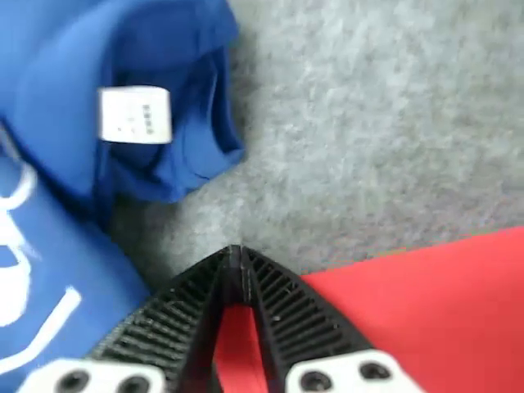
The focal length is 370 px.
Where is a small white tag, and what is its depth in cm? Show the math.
Pixel: (135, 115)
Endpoints: (97, 115), (170, 115)
Size in the image = 170 - 97 = 73 px
Actual size ~ 1.7 cm
Depth = focal length * actual size / size in the image = 370 * 1.7 / 73 = 8.6 cm
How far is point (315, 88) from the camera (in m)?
0.120
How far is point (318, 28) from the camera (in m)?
0.118
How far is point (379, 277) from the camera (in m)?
0.114
